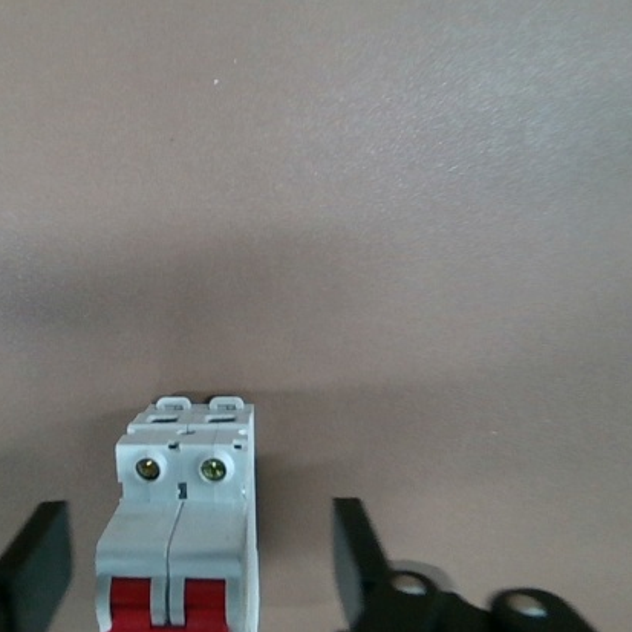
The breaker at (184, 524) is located 0.014 metres from the end effector's fingertips.
